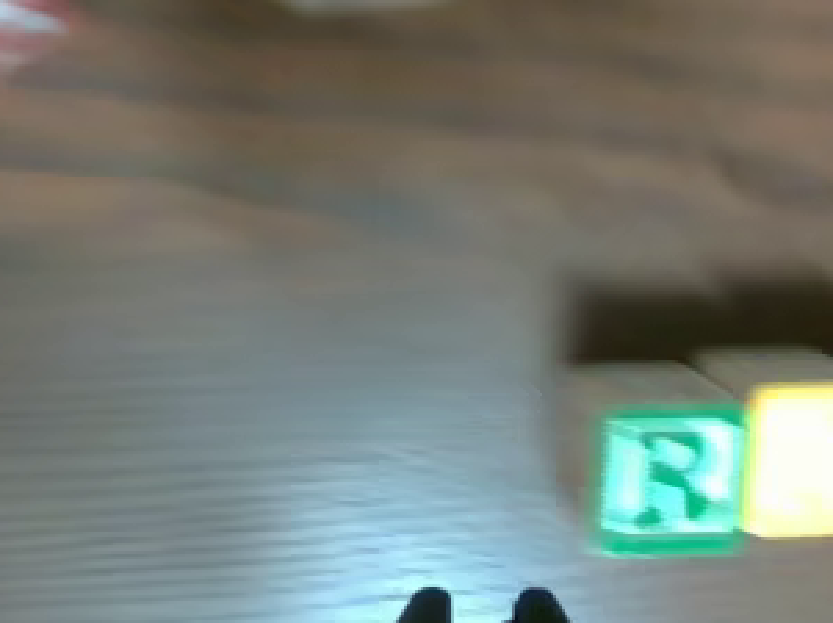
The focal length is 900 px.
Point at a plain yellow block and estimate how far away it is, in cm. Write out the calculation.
Location: (820, 472)
Edge pixels: (821, 383), (821, 535)
Apparent size = 535 − 383 = 152 px
Actual size ≈ 3.1 cm
Distance from the camera = focal length × actual size / apparent size = 900 × 3.1 / 152 = 18.4 cm
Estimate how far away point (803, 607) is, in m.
0.215
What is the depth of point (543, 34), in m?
0.179
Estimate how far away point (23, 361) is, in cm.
17.5
